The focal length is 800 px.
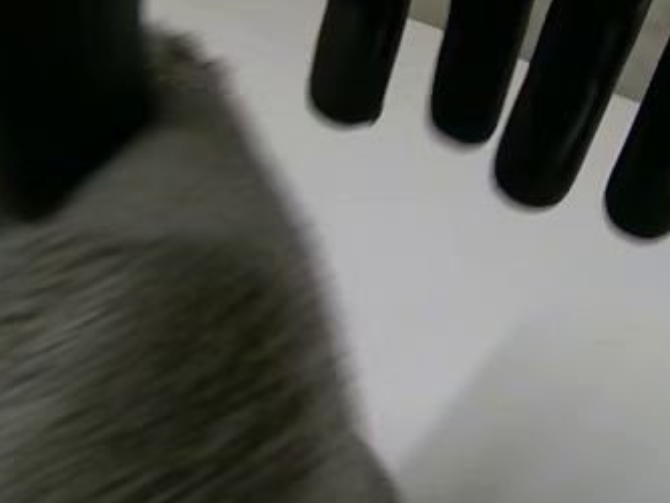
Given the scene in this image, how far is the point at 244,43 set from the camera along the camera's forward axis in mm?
658

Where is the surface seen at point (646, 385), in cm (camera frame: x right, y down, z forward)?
(16.0, 6.9, 39.5)

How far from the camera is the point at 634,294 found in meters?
0.449

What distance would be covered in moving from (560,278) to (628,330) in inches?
1.97

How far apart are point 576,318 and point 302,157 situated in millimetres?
204

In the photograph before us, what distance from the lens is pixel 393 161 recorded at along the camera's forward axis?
527mm

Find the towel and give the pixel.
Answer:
(101,459)

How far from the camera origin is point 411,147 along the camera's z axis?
0.542 meters

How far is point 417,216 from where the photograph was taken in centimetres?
48.5

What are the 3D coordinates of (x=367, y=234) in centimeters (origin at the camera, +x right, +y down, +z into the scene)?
(2.0, -1.0, 46.8)

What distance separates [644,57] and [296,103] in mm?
290

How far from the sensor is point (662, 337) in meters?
0.424

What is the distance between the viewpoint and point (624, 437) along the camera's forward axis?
36.9cm

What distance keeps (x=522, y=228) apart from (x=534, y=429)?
0.508 ft

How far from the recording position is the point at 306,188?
0.495 metres
